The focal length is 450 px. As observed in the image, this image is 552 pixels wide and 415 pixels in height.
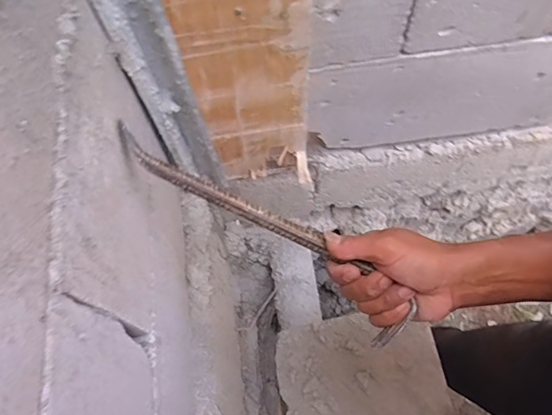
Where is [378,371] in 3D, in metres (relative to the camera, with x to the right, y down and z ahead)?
(0.171, 0.271, 0.726)

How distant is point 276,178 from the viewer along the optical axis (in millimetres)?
780

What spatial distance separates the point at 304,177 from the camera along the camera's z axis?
2.349 feet

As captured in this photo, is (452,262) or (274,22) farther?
(274,22)

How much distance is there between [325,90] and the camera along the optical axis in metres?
0.59

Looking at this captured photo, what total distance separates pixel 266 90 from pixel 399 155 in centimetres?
30.5

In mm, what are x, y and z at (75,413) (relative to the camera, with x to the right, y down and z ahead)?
(-115, 118, 253)

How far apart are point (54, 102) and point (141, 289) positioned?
7.68 inches

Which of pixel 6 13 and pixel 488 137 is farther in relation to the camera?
pixel 488 137

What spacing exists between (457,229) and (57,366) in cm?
103.1

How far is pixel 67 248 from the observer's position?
27.3 cm

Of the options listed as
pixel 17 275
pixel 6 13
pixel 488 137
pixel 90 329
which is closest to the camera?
pixel 17 275

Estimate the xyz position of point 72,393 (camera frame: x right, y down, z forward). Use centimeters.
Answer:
(-11.7, 10.7, 25.4)

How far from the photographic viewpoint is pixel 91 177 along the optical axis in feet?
1.08

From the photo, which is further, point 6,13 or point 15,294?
point 6,13

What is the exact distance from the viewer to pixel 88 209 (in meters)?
0.31

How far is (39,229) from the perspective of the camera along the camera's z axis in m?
0.25

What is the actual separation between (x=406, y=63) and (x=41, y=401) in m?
0.52

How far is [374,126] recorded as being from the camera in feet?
2.25

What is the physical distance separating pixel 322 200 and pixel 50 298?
66.3cm

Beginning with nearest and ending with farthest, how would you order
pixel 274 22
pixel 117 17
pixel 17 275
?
1. pixel 17 275
2. pixel 117 17
3. pixel 274 22

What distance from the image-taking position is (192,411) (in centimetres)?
56.8

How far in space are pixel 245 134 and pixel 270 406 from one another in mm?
758
